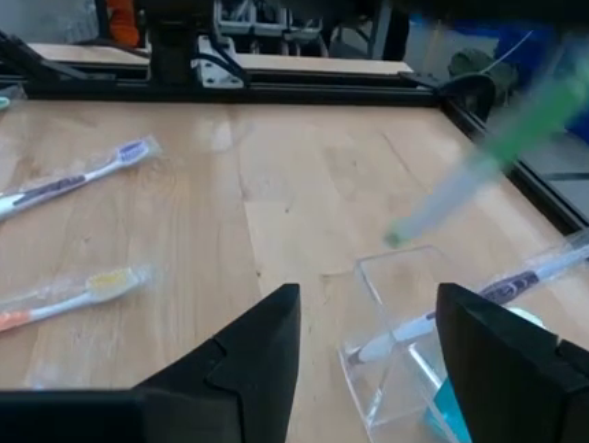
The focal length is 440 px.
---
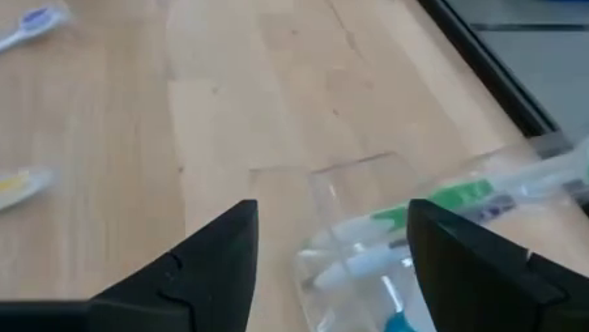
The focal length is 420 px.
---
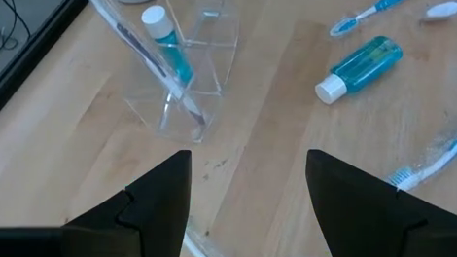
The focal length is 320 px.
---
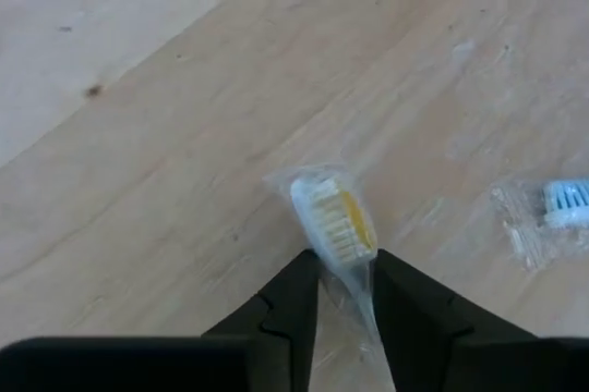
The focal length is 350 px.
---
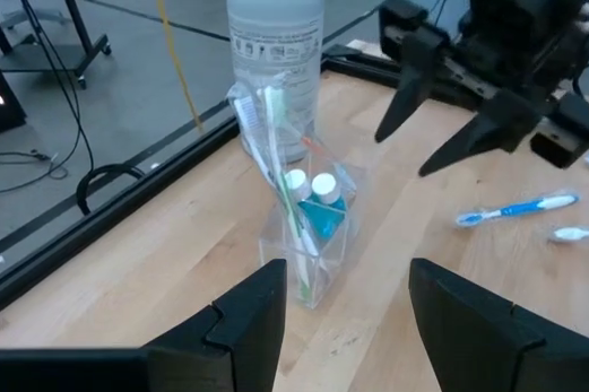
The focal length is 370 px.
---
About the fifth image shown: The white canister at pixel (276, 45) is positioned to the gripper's left.
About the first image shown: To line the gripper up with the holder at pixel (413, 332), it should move 2 inches right and 3 inches down.
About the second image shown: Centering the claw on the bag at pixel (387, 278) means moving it 2 inches right and 4 inches down.
